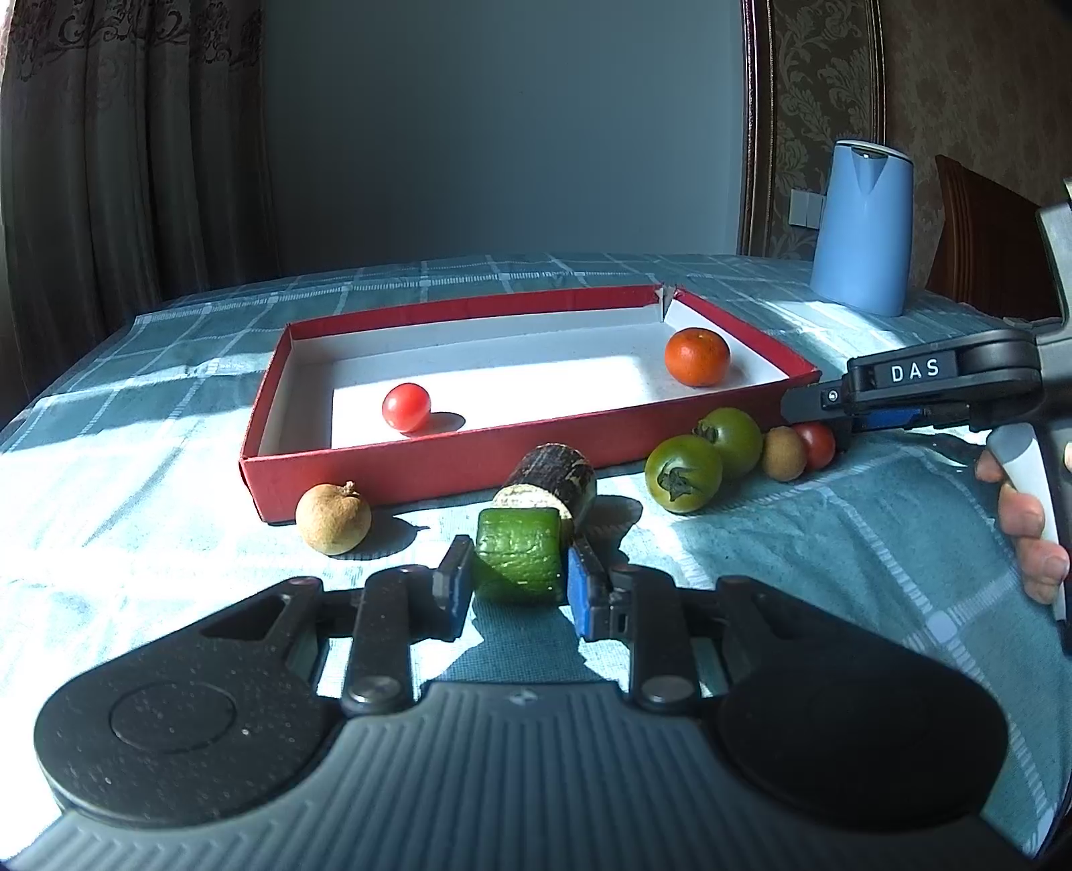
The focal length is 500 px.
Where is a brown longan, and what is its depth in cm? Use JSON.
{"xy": [784, 453], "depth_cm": 21.6}
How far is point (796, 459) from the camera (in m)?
0.214
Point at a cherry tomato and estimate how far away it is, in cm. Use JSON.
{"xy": [406, 406], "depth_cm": 25.4}
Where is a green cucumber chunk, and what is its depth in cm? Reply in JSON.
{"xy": [520, 555], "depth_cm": 14.3}
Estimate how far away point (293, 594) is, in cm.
8.7
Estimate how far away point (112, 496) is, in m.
0.204
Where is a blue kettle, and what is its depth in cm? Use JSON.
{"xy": [865, 228], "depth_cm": 50.8}
